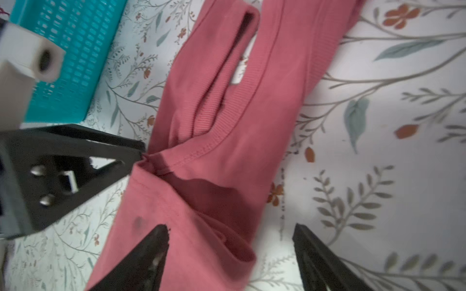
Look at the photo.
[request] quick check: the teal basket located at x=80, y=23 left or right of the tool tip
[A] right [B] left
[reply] [B]
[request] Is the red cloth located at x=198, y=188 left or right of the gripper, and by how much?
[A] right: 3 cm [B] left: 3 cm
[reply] [B]
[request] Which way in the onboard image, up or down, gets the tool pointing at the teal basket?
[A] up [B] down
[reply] [A]
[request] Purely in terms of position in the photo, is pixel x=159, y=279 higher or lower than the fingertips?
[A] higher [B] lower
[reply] [B]
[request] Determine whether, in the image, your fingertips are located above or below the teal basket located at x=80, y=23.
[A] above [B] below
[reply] [B]
